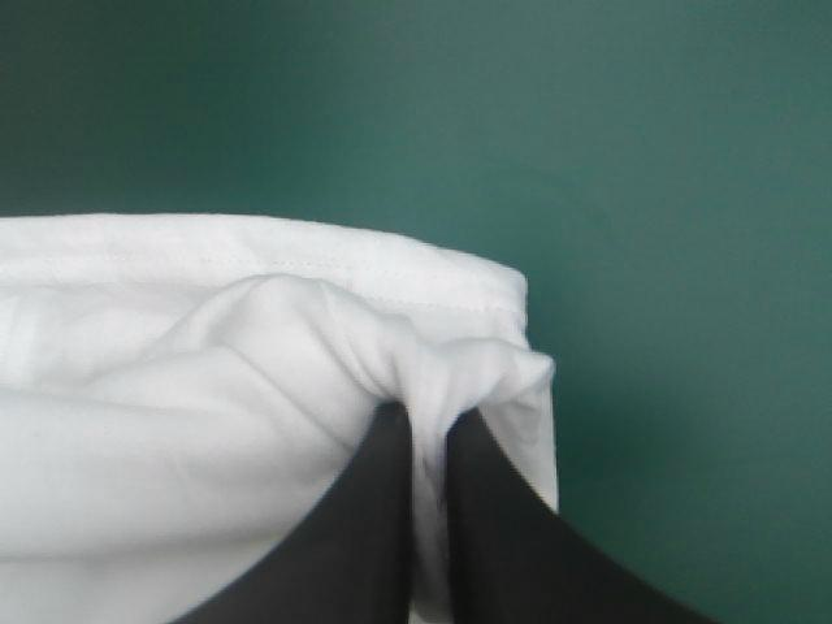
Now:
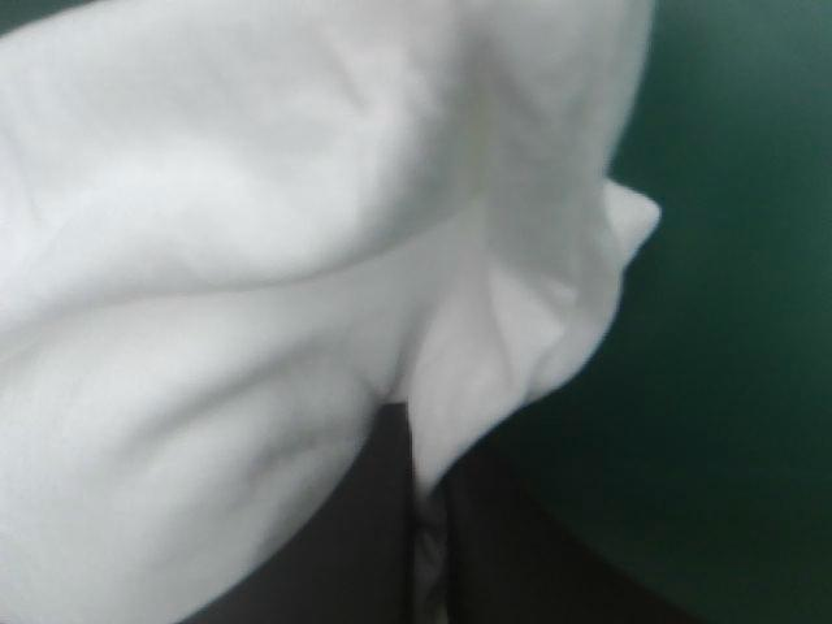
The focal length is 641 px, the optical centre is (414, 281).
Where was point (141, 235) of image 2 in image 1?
[141, 351]
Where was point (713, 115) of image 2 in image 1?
[541, 255]
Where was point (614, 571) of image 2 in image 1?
on the gripper
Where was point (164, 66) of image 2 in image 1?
[161, 224]
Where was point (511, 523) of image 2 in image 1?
on the gripper
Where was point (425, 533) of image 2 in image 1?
on the gripper
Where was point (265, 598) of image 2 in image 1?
on the gripper
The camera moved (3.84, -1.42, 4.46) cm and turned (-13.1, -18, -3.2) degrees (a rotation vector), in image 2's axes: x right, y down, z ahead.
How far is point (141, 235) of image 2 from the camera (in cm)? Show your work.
In image 1: (141, 351)
Lens distortion: small
Without the rotation = (141, 351) rotated by (13.1, 18, 3.2) degrees = (358, 194)
Disparity in x = 358 - 141 = 217 px
Pixels from centre = 358 - 414 = -56 px
Depth = (focal length × move right - pixels from centre × move ahead) / disparity = (641 × 3.84 - (-56) × 4.46) / 217 = (2461.44 - (-249.76)) / 217 = 2711.2 / 217 = 12.5 cm
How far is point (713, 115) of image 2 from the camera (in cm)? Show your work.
In image 1: (541, 255)
Lens distortion: small
Without the rotation = (541, 255) rotated by (13.1, 18, 3.2) degrees = (789, 105)
Disparity in x = 789 - 713 = 76 px
Pixels from centre = 789 - 414 = 375 px
Depth = (focal length × move right - pixels from centre × move ahead) / disparity = (641 × 3.84 - 375 × 4.46) / 76 = (2461.44 - 1672.5) / 76 = 788.94 / 76 = 10.4 cm
